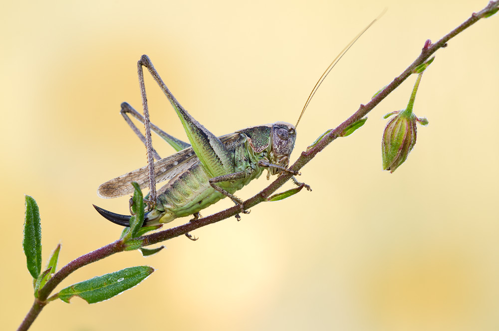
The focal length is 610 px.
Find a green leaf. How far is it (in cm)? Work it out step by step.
Location: (106, 284)
Edge pixels: (60, 298), (153, 270)
Size in pixels = √((153 − 60)² + (298 − 270)²) = 97 px
Actual size ≈ 1.3 cm
Distance = focal length × actual size ÷ size in pixels = 610 × 1.3 ÷ 97 = 8.2 cm
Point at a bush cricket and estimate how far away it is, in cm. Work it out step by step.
Location: (203, 160)
Edge pixels: (100, 196), (375, 20)
Size in pixels = √((375 − 100)² + (196 − 20)²) = 326 px
Actual size ≈ 5.4 cm
Distance = focal length × actual size ÷ size in pixels = 610 × 5.4 ÷ 326 = 10.1 cm
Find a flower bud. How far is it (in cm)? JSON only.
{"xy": [398, 140], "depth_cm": 8.4}
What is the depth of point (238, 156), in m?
0.106
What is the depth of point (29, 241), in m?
0.084
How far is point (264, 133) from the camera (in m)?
0.107
